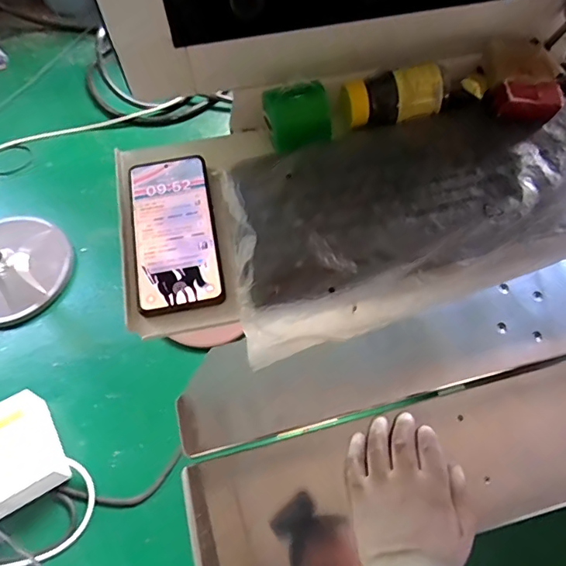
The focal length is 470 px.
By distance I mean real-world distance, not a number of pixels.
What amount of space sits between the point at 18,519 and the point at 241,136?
4.361 feet

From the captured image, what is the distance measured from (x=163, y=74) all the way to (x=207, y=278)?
0.729 ft

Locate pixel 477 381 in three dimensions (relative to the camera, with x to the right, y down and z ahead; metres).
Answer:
(0.233, 0.118, 0.558)

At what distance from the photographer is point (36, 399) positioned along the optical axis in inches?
57.80

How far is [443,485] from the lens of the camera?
447 mm

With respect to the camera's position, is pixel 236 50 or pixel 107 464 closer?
pixel 236 50

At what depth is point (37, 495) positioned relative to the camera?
4.372ft

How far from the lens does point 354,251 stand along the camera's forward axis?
0.409 meters

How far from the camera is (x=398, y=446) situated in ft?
1.516

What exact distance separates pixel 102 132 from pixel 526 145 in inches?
79.04

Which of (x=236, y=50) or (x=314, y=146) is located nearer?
(x=314, y=146)

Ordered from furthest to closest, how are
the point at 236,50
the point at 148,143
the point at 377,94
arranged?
the point at 148,143, the point at 236,50, the point at 377,94

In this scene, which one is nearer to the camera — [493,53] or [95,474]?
[493,53]

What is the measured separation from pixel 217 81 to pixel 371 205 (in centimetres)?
28.5

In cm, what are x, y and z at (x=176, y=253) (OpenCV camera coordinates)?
(-9.8, -2.7, 43.0)

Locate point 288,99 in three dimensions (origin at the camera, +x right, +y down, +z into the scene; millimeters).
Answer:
(5, -177, 452)

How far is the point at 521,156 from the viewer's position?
1.475 ft

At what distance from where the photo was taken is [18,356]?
1.634 meters

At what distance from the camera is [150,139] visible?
2.075 meters

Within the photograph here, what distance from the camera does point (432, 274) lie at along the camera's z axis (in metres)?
0.391

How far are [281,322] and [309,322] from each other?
0.074 ft

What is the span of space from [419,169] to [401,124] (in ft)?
0.226

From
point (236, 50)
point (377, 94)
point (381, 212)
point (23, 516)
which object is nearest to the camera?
point (381, 212)
